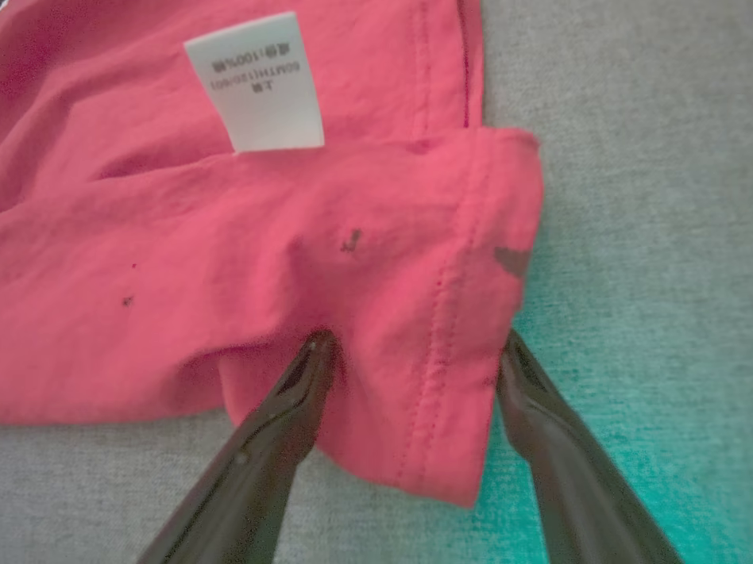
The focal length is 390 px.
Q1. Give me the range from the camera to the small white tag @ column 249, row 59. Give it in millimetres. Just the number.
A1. 90

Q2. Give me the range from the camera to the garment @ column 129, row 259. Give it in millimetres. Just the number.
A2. 117

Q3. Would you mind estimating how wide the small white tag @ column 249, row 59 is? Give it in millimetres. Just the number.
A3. 26

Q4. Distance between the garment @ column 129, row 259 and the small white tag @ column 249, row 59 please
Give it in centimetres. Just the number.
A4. 7

